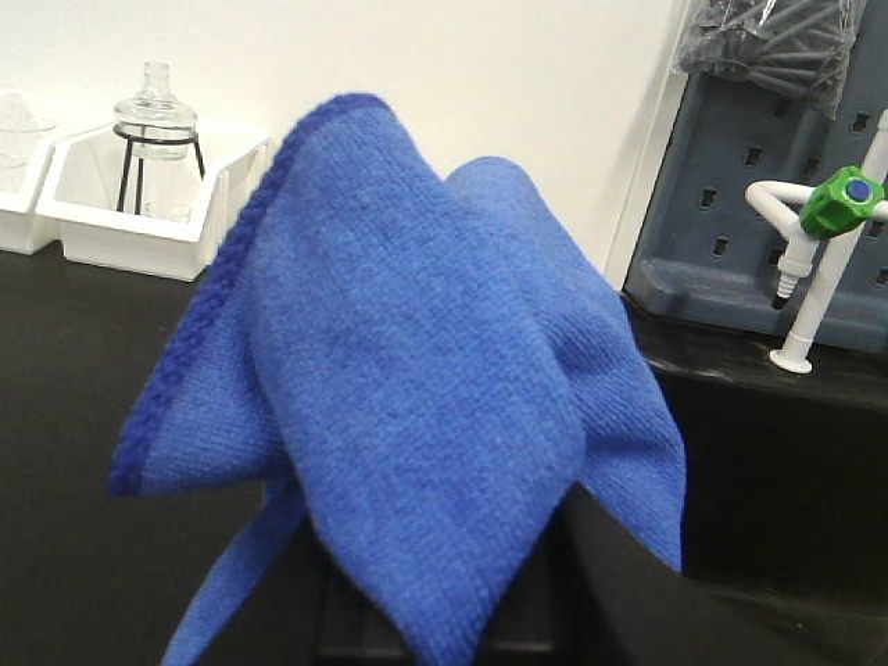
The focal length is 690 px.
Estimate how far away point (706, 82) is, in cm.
74.6
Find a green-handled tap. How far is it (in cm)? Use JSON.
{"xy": [833, 208], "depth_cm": 49.7}
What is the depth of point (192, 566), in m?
0.38
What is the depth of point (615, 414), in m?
0.11
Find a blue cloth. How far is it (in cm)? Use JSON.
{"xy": [418, 403], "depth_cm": 8.8}
